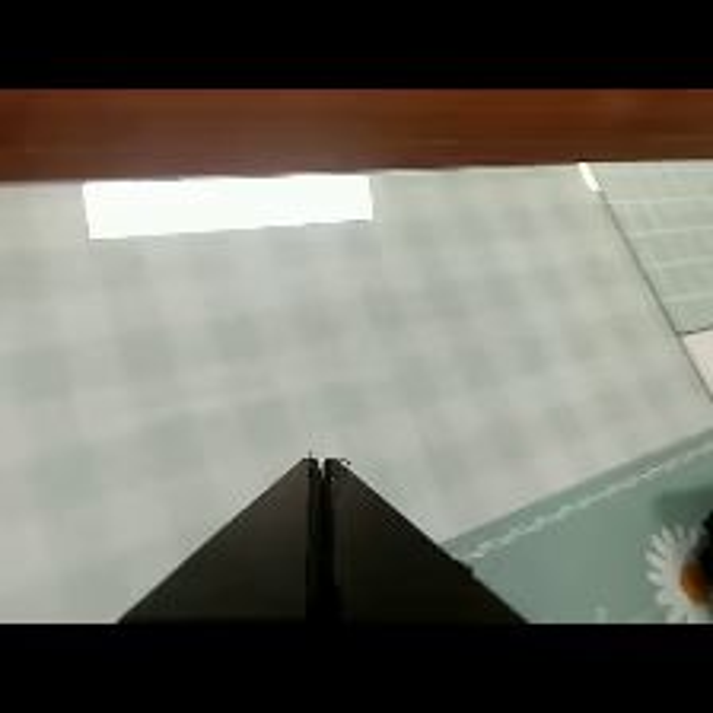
<question>Can you tell how far point [606, 326] is from the camera?</question>
<answer>84.8 cm</answer>
<question>Less than 50 cm between the lens and point [326, 332]? True or false?</question>
<answer>False</answer>
<question>What's the range from the camera to point [135, 240]?</question>
<answer>62.2 cm</answer>
